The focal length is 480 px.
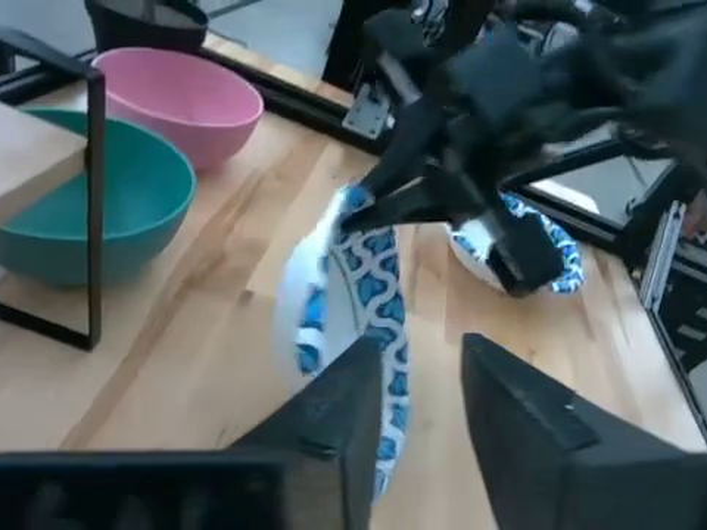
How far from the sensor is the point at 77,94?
0.519 m

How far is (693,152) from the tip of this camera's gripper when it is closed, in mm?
188

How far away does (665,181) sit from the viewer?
0.619m

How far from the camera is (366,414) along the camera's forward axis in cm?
7.4

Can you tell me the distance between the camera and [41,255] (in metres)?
0.283

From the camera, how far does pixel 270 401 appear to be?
1.065ft

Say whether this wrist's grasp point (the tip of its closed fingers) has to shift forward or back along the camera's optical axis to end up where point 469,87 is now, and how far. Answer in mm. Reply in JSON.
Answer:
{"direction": "forward", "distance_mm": 119}

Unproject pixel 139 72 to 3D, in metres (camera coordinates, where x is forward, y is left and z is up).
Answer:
(0.485, 0.212, 0.191)

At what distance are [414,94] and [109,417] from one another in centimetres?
26.2

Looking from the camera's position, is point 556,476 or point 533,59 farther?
point 533,59

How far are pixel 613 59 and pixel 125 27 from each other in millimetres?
454

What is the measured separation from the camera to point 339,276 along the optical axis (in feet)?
0.968

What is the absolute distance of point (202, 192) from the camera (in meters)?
0.468

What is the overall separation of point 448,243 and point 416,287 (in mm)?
106

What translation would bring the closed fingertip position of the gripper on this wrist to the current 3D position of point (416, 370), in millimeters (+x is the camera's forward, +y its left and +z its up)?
(279, -35, -66)

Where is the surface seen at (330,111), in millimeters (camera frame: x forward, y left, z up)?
(679, 31, 217)

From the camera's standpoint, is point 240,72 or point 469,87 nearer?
point 469,87

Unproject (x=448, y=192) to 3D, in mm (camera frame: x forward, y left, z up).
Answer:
(266, -54, 41)

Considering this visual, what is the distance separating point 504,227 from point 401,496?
7.24 inches

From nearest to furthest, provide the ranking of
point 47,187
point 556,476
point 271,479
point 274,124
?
point 271,479 < point 556,476 < point 47,187 < point 274,124

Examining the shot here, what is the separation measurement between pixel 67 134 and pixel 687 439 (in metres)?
0.542

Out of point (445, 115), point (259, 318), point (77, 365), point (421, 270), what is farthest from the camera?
point (421, 270)

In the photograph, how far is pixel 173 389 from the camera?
30.9cm

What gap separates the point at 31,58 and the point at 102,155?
45 millimetres

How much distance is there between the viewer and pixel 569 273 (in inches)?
20.72

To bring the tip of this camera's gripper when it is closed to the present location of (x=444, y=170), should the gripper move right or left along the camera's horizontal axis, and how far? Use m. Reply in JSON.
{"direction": "right", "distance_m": 0.035}

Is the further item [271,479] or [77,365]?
[77,365]
